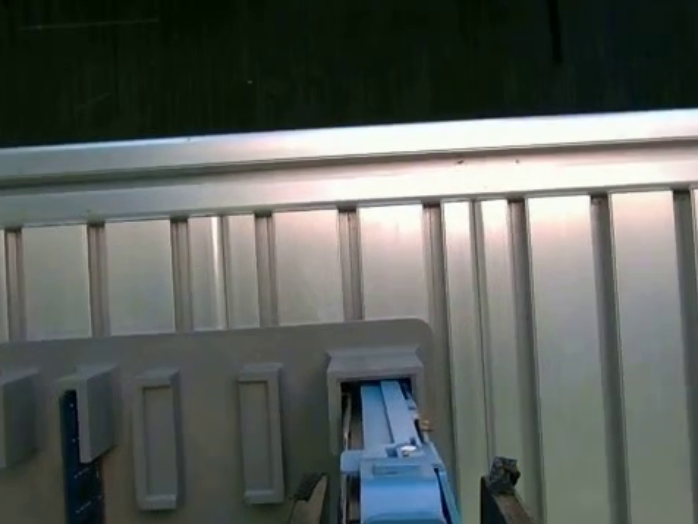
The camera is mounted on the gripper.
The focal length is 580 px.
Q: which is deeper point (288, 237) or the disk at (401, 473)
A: Point (288, 237).
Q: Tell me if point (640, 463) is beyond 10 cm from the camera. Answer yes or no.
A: Yes.
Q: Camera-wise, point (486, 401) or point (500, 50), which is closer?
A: Point (486, 401).
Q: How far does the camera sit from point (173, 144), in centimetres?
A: 27.1 cm.
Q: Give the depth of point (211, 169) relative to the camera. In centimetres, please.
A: 27.2 cm.
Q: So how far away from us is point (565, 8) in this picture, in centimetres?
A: 107.4 cm.
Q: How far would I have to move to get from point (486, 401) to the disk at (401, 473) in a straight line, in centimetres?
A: 14.3 cm.
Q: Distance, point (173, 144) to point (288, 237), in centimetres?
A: 6.8 cm.
